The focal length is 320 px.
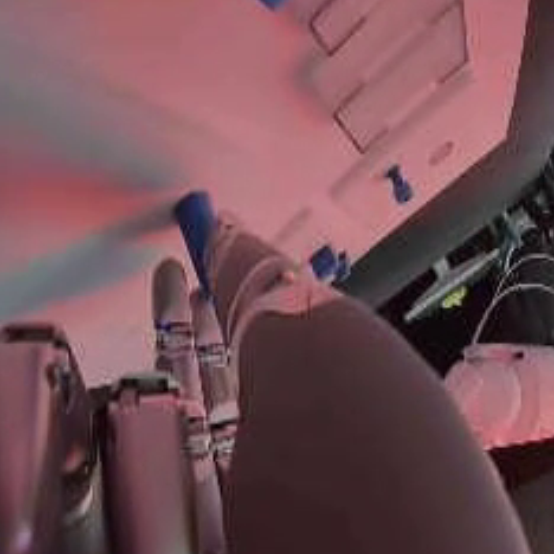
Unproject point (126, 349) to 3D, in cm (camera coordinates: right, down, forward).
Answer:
(-11.6, 4.1, 22.8)

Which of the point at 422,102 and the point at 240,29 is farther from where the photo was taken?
the point at 422,102

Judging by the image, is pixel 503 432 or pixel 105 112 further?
pixel 503 432

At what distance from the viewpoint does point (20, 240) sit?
0.110 meters

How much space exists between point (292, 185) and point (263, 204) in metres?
0.019

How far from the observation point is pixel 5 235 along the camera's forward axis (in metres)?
0.103

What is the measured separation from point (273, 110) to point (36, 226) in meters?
0.108

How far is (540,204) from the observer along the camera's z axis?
1.832ft

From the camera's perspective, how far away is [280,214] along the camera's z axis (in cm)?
20.8

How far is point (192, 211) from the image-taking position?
145mm

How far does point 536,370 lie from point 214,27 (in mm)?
451

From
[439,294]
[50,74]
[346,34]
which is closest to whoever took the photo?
[50,74]

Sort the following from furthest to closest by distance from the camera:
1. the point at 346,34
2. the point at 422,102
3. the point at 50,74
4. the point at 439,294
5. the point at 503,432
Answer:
1. the point at 439,294
2. the point at 503,432
3. the point at 422,102
4. the point at 346,34
5. the point at 50,74

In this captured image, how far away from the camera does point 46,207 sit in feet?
0.358

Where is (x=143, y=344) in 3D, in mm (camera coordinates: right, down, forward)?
(-107, 40, 239)

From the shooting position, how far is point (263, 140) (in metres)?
0.153

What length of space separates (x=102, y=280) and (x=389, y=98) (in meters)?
0.161

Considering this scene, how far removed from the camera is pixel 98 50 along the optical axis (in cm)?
8.3

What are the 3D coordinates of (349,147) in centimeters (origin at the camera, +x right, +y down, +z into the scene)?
(4.2, -6.3, 18.7)

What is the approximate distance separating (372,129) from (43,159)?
0.139 m

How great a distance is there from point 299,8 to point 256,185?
83mm

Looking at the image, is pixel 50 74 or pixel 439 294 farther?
pixel 439 294

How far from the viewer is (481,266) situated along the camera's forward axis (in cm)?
144.0
